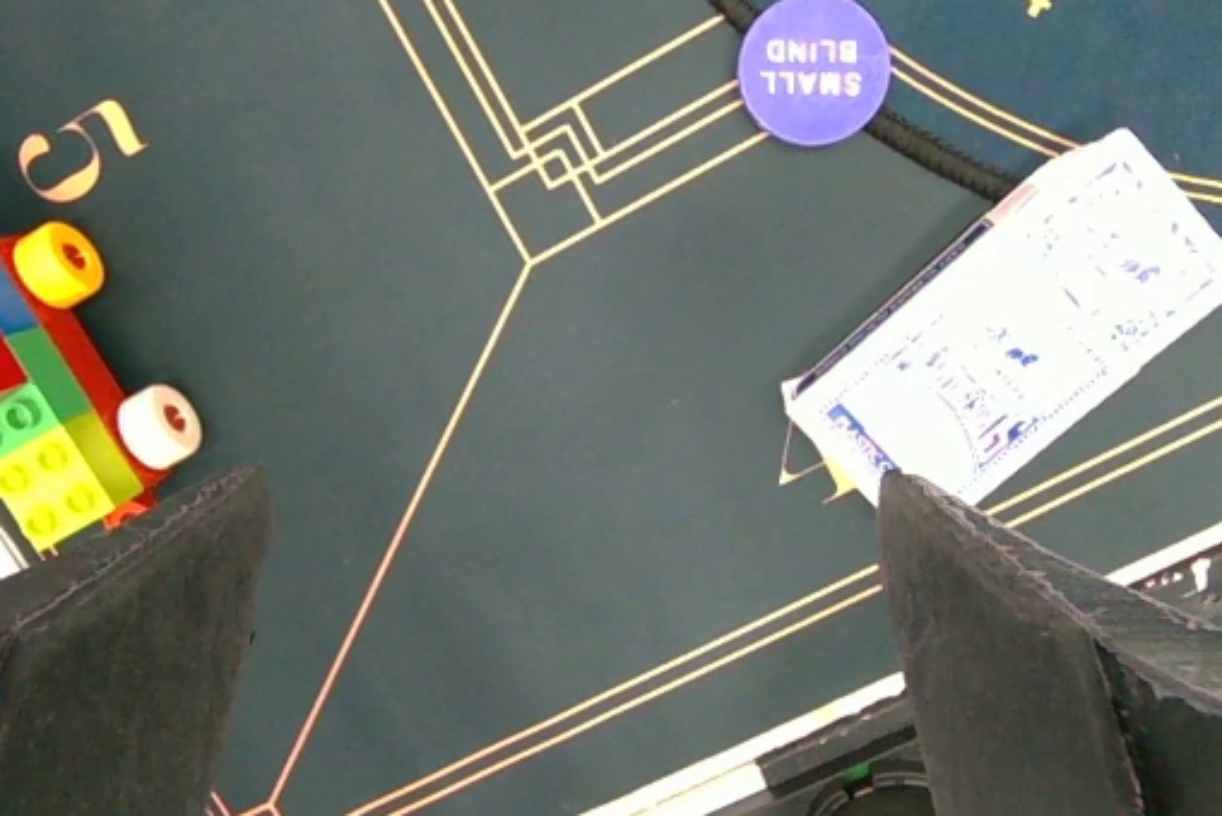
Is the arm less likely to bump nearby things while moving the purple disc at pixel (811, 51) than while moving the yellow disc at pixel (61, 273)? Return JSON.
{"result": "no"}
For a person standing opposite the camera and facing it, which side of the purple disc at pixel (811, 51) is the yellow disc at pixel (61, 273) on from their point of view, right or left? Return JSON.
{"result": "right"}
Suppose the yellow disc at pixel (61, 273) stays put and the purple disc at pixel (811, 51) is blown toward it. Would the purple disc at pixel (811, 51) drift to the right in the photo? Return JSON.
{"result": "no"}
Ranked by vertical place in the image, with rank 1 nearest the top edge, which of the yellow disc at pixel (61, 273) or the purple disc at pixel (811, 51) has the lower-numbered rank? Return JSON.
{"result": "the purple disc"}
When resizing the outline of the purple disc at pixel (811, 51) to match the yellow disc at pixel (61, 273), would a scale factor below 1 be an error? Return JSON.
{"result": "no"}
